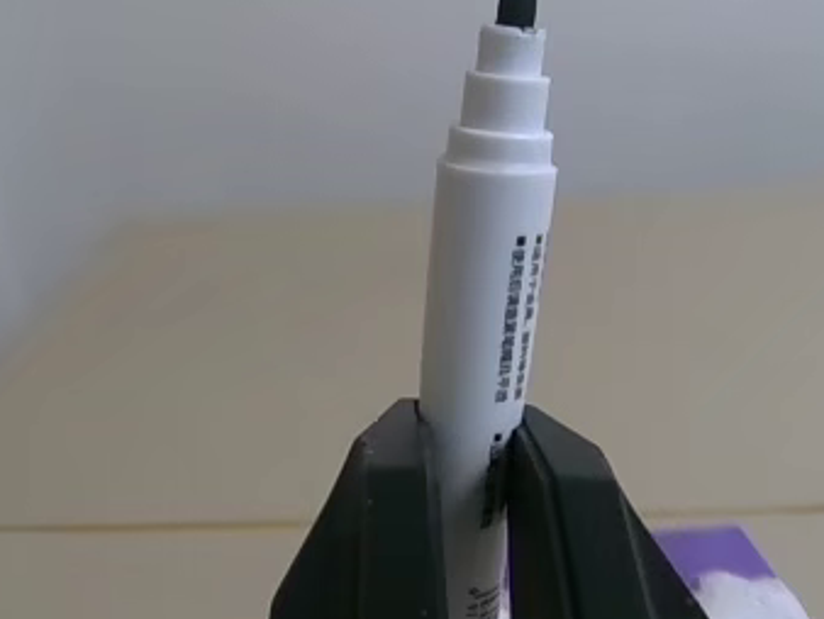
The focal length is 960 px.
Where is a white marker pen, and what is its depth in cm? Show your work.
Position in the image: (493, 198)
Edges: (420, 386), (522, 399)
Size in the image = sqrt((522 - 420)^2 + (399 - 386)^2) = 103 px
Real size: about 1.3 cm
Distance from the camera = focal length * real size / size in the image = 960 * 1.3 / 103 = 12.1 cm
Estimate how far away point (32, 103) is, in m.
1.013
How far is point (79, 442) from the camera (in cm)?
58.8
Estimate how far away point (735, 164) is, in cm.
97.2
